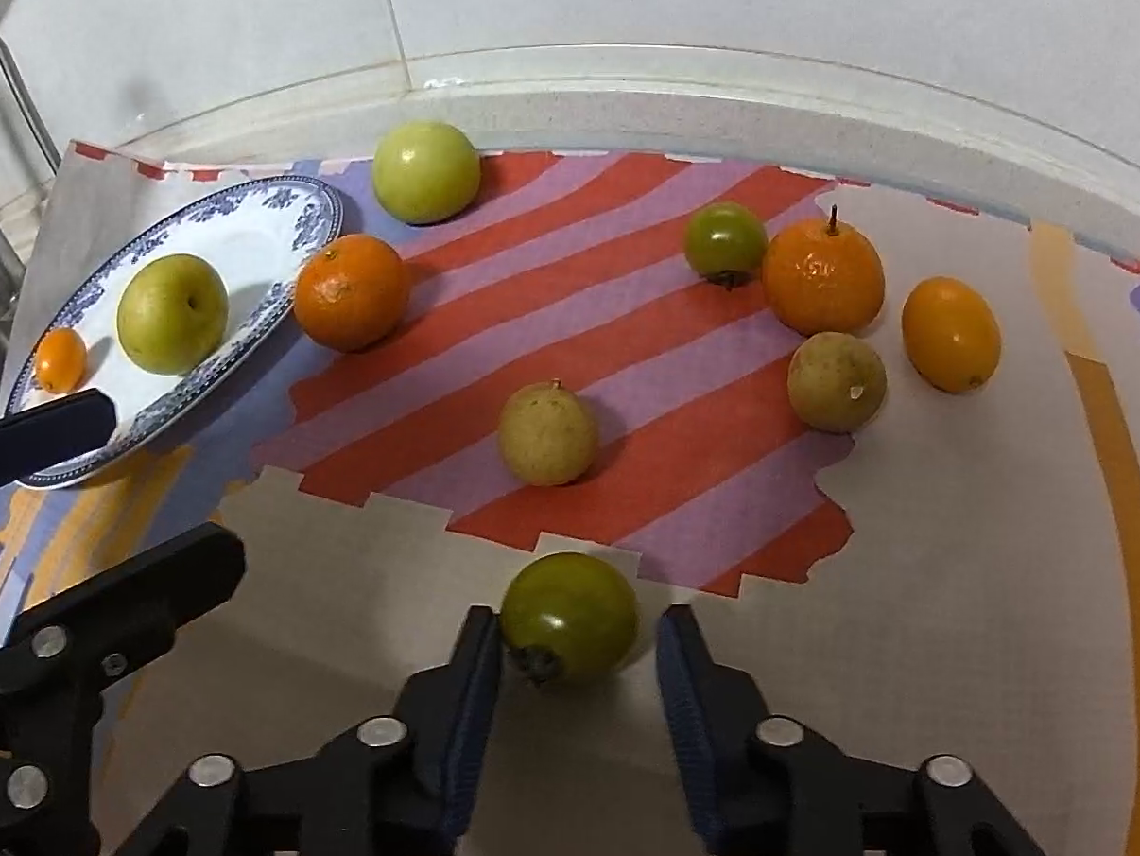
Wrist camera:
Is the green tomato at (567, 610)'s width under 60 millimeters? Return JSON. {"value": true}
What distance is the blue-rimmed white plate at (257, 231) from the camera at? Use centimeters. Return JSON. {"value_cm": 25.5}
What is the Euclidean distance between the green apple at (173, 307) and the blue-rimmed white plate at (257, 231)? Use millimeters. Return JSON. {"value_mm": 110}
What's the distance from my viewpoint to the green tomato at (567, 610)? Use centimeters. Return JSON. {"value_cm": 11.0}
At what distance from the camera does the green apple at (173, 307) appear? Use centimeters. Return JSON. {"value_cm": 16.9}
